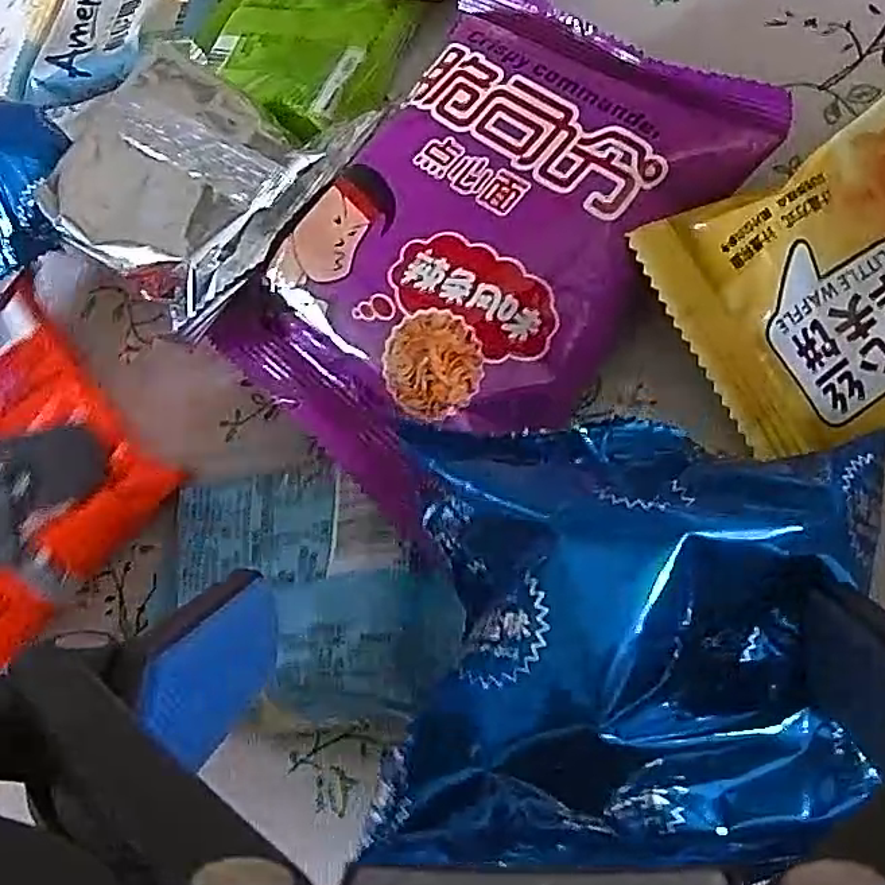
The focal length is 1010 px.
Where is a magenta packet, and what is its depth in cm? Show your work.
Position in the image: (454, 282)
Endpoints: (326, 449), (633, 48)
Size in pixels = √((633 − 326)² + (449 − 48)²) = 505 px
Physical size ≈ 10.5 cm
Distance from the camera = focal length × physical size / size in pixels = 1010 × 10.5 / 505 = 21.0 cm
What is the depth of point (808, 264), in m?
0.182
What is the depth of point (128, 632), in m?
0.222
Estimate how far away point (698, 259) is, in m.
0.191
